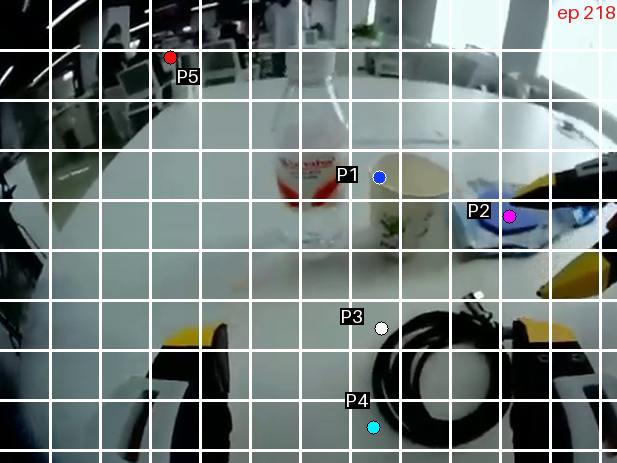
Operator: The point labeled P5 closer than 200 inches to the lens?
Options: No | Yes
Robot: Yes
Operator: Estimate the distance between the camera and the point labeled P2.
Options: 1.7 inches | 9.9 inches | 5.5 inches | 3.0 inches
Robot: 9.9 inches
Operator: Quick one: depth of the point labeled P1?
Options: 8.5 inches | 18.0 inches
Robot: 8.5 inches
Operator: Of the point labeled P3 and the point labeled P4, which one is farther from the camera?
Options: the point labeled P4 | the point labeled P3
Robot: the point labeled P3
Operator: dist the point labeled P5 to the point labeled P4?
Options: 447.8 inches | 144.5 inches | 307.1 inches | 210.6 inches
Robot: 144.5 inches
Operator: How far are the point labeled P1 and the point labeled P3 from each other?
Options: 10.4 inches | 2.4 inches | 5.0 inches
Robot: 5.0 inches
